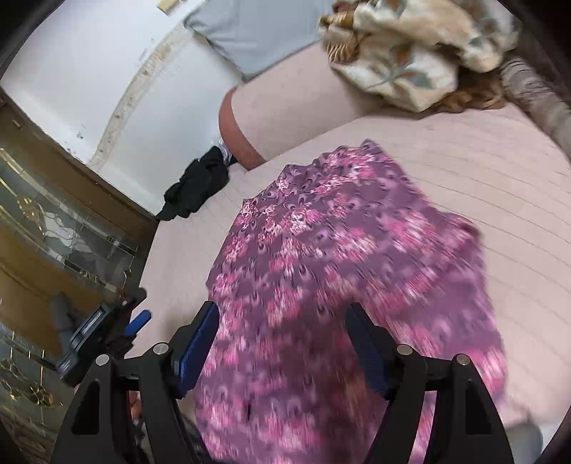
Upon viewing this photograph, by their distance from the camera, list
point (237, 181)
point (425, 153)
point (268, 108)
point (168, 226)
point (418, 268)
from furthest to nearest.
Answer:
point (168, 226)
point (237, 181)
point (268, 108)
point (425, 153)
point (418, 268)

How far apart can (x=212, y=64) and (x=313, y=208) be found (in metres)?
0.746

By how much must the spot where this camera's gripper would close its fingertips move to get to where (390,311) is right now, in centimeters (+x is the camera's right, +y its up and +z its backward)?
(12.2, -3.9, -8.8)

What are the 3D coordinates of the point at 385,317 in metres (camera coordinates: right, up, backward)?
(0.117, -0.081, -0.218)

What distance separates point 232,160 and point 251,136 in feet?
0.516

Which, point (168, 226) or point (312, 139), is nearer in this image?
point (312, 139)

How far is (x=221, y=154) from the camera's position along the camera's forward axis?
0.682 m

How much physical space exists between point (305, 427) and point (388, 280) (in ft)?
0.682

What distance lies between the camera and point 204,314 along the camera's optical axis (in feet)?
0.321

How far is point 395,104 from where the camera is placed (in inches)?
14.32

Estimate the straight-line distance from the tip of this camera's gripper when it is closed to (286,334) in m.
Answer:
0.171

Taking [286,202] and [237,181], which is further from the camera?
[237,181]

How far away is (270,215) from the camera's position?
437 mm

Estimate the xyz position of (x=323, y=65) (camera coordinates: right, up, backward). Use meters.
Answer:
(0.107, 0.463, -0.415)

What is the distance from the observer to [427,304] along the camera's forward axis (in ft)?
0.619

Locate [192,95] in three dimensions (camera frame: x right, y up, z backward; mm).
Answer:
(-377, 629, -710)

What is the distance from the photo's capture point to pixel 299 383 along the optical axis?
0.219 metres

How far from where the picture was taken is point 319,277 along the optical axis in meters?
0.306

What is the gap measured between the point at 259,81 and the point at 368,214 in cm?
52.3

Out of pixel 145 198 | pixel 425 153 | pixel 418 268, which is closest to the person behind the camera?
pixel 418 268

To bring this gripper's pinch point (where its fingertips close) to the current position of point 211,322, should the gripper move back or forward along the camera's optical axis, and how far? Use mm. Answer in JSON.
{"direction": "back", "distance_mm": 29}

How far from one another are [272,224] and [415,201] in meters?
0.260

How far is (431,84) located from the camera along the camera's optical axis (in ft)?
0.841

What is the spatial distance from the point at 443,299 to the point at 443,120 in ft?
1.184

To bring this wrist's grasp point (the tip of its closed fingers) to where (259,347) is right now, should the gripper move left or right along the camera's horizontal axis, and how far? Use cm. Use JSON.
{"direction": "left", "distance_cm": 3.1}

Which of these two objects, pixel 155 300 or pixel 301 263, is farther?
pixel 155 300

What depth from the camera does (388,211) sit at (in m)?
0.279
